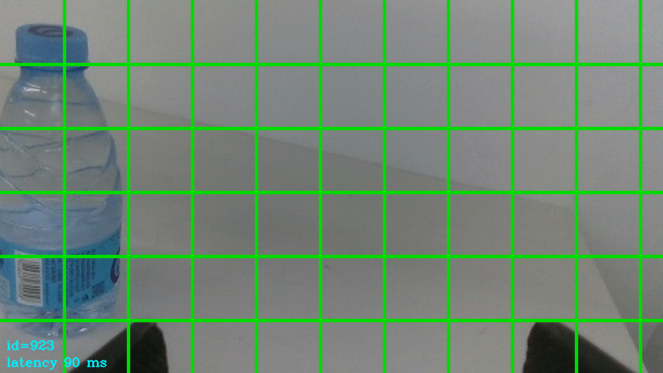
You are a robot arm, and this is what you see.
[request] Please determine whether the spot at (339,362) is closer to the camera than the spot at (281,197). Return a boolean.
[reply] True
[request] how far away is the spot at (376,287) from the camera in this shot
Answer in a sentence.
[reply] The estimated depth of the spot at (376,287) from the camera is 44.9cm.
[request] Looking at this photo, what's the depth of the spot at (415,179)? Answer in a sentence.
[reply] The spot at (415,179) has a depth from the camera of 64.2cm.
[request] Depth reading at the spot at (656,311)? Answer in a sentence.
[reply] The distance from the camera to the spot at (656,311) is 70.1cm.
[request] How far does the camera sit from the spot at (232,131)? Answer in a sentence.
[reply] The z-distance from the camera to the spot at (232,131) is 64.7cm.
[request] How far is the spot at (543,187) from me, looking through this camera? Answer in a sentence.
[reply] The distance from the camera to the spot at (543,187) is 65.3cm.
